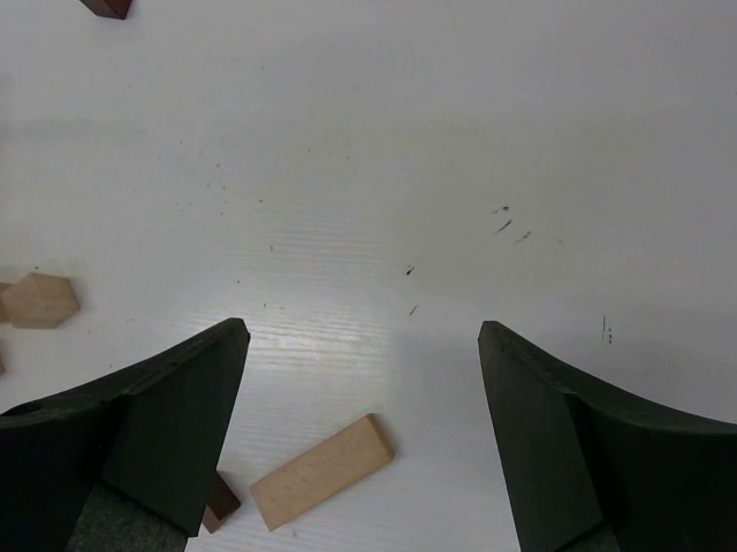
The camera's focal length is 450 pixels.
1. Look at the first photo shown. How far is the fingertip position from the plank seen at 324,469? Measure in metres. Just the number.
0.165
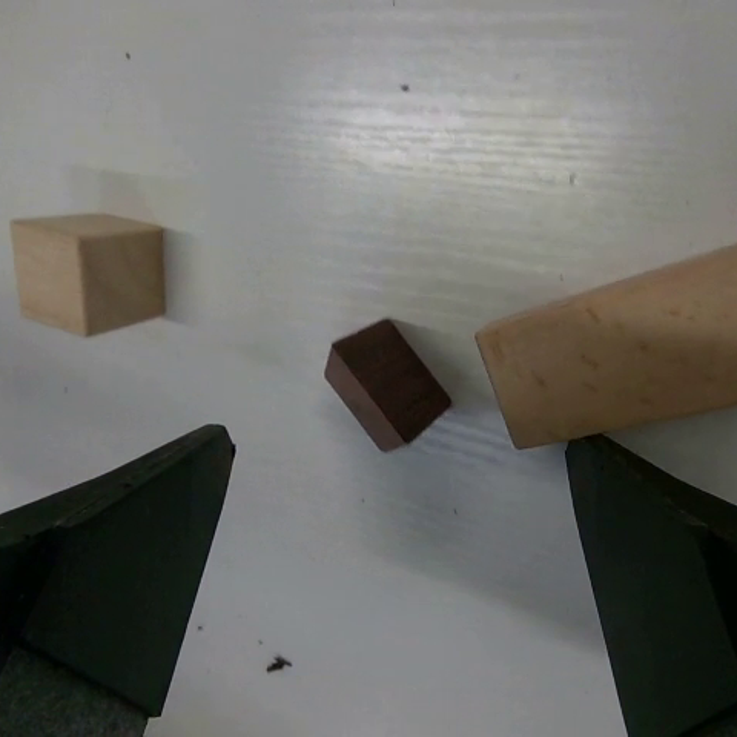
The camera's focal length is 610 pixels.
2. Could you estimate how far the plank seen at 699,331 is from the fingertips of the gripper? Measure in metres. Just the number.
0.073
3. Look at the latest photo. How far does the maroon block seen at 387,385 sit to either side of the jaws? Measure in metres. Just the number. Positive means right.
-0.002
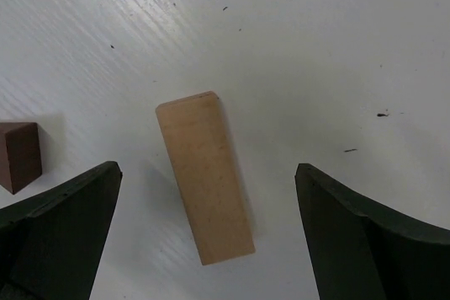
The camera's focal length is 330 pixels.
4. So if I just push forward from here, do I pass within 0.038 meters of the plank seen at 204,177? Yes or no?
yes
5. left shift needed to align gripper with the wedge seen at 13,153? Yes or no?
yes
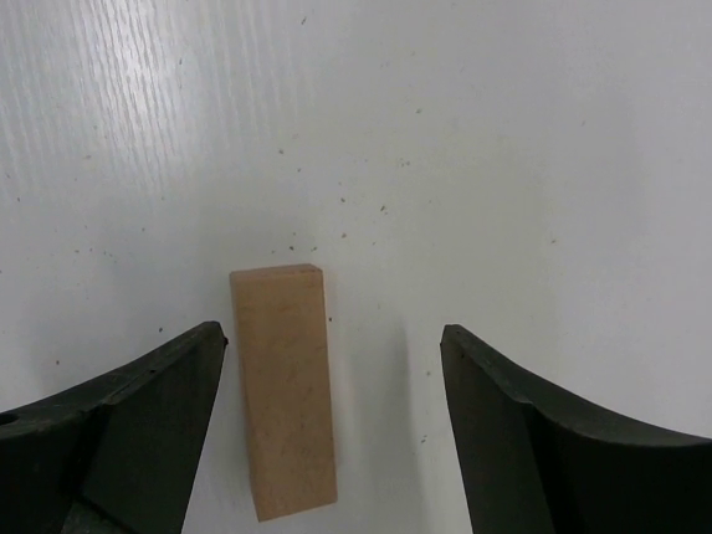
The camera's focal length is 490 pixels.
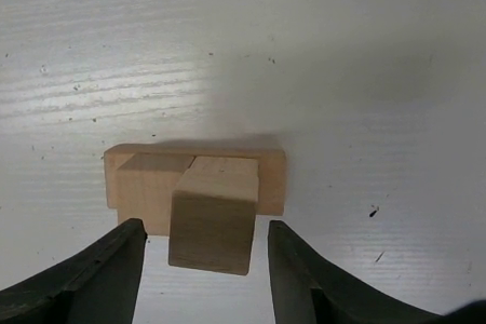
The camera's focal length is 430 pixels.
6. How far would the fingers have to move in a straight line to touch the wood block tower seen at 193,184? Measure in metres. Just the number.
0.017
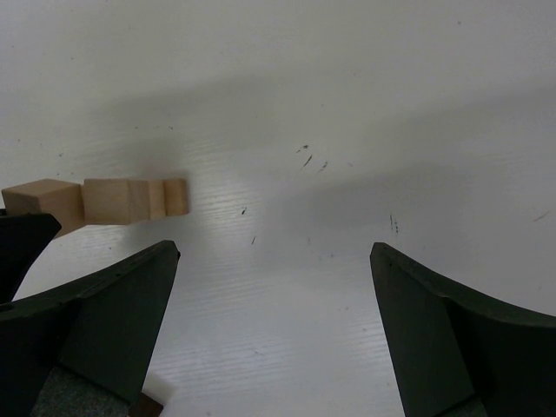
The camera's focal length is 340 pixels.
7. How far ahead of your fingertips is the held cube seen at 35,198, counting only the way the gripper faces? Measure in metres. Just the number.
0.047
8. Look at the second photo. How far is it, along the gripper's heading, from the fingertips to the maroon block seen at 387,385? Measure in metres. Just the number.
0.009
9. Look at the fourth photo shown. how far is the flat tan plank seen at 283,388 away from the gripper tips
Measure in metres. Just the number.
0.031
